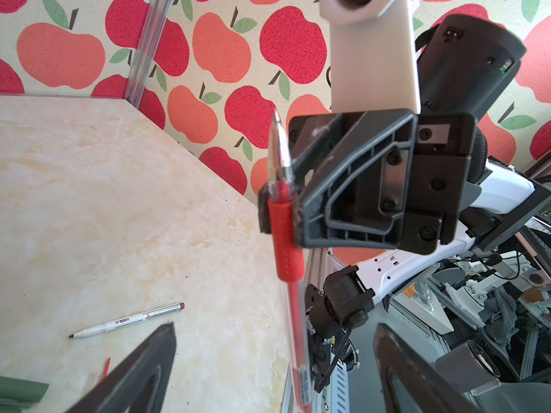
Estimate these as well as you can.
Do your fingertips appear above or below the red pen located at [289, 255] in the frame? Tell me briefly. In the frame, the fingertips are below the red pen located at [289, 255].
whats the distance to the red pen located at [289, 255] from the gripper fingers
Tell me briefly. The red pen located at [289, 255] sits 0.036m from the gripper's fingertips.
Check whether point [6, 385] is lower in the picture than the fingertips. Yes.
